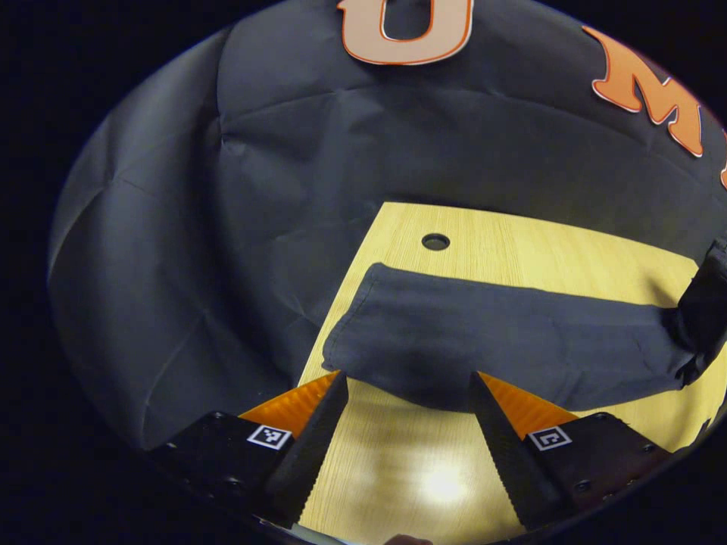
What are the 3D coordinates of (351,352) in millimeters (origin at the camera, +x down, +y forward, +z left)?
(83, 213, 13)

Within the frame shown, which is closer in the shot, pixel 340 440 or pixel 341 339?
pixel 340 440

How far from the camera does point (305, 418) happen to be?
0.286ft

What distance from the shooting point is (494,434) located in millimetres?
74

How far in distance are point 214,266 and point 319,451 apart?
59.8cm

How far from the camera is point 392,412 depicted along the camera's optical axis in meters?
0.169

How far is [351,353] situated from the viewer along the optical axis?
21.2 centimetres

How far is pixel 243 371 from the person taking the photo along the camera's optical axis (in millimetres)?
620

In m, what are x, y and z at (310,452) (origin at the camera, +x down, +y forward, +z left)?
(0.081, 0.071, 0.027)

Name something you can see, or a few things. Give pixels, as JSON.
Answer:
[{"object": "jeans", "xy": [500, 344]}]

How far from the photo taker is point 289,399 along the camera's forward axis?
0.342 feet

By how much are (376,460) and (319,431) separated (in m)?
0.106

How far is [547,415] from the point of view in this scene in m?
0.064

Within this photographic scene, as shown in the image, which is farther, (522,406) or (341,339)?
(341,339)

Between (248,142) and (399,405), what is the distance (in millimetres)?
599

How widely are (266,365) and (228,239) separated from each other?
0.465 meters

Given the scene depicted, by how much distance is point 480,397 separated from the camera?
0.108 metres
